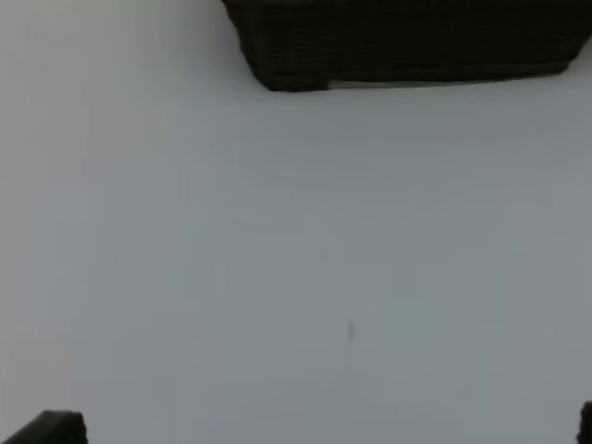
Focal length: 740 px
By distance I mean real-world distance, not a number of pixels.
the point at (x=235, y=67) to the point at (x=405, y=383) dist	29 centimetres.
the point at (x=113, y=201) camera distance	49 centimetres.
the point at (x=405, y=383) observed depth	41 centimetres.
